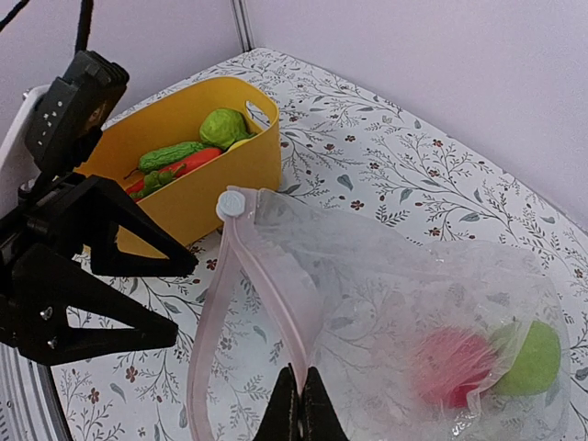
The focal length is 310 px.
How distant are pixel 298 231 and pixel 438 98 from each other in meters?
0.34

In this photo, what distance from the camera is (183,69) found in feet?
2.54

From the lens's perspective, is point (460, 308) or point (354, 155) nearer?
point (460, 308)

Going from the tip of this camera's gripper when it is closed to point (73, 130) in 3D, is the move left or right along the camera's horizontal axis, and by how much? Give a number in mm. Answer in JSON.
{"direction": "left", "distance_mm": 91}

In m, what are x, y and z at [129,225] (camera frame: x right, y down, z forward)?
(-0.101, 0.004, 0.172)

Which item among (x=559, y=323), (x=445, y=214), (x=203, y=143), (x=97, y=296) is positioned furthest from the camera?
(x=203, y=143)

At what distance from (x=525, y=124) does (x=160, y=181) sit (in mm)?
532

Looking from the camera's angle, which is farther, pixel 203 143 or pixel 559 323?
pixel 203 143

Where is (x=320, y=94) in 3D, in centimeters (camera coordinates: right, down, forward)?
(5.0, -24.9, 59.4)

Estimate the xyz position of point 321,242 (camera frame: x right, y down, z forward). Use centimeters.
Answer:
(3.1, 2.8, 37.4)

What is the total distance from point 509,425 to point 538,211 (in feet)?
0.97

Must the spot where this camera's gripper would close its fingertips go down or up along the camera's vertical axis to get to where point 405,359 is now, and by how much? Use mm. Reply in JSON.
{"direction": "down", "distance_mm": 87}

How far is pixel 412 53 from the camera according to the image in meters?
0.46

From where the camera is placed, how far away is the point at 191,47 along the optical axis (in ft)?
2.45

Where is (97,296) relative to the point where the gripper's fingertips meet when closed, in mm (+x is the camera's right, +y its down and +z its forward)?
(-85, -19, 18)

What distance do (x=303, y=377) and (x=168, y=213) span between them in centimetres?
28.5

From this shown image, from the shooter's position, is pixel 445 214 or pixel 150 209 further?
pixel 445 214

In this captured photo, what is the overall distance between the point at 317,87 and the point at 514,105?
388 millimetres

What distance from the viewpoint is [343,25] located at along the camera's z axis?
538mm

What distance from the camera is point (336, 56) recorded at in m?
0.61

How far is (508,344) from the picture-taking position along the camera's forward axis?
238mm

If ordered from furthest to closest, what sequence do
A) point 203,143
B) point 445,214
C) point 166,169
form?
1. point 203,143
2. point 166,169
3. point 445,214

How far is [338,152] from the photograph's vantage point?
476mm

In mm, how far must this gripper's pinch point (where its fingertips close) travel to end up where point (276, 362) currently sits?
222

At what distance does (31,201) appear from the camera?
0.12 meters

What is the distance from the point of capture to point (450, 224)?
0.37m

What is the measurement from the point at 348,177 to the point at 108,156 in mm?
371
